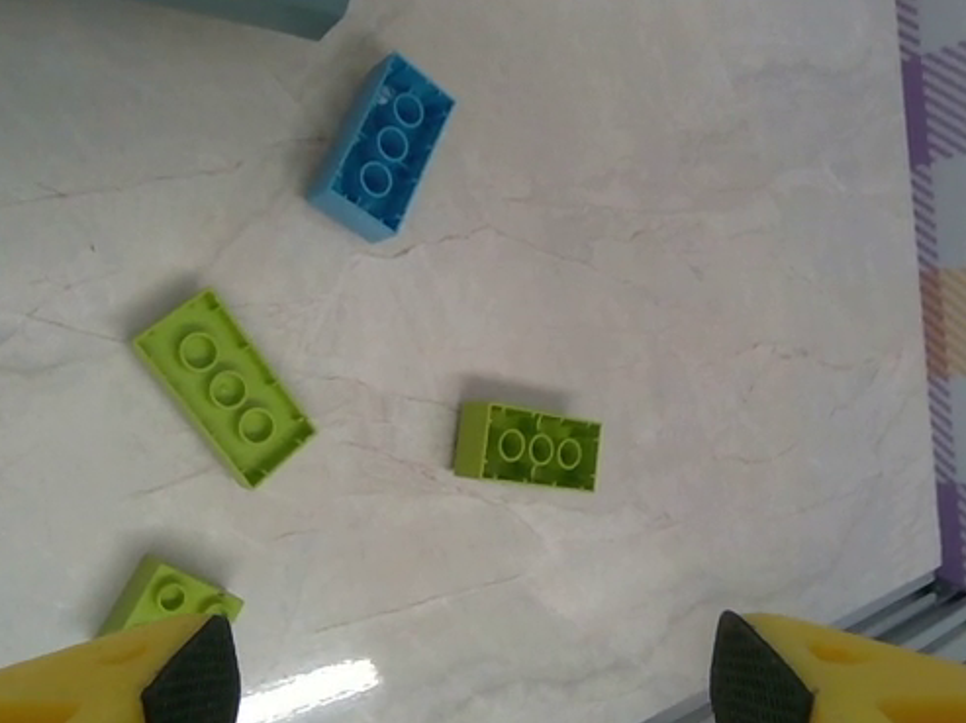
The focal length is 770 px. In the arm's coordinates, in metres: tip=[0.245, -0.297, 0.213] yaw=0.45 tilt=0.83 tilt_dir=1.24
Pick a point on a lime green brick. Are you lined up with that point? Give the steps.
Lime green brick: at (516, 445)
Going straight down, the gripper lands at: (106, 522)
Error right in the image ≈ 0.152 m
Error up in the image ≈ 0.023 m
Image right, in the arm's axes = (cos(yaw), sin(yaw)) = (cos(0.45), sin(0.45)) = (0.900, 0.435)
Image up, in the arm's axes = (-sin(yaw), cos(yaw)) = (-0.435, 0.900)
Move = error right · image right + error up · image up = 0.152 · (0.900, 0.435) + 0.023 · (-0.435, 0.900) = (0.127, 0.087) m
Target = tip + move = (0.245, -0.297) + (0.127, 0.087) = (0.372, -0.210) m
Distance to move = √(0.127² + 0.087²) = 0.154 m
Lined up (within 0.02 m)? 0.154 ≥ 0.02, so no
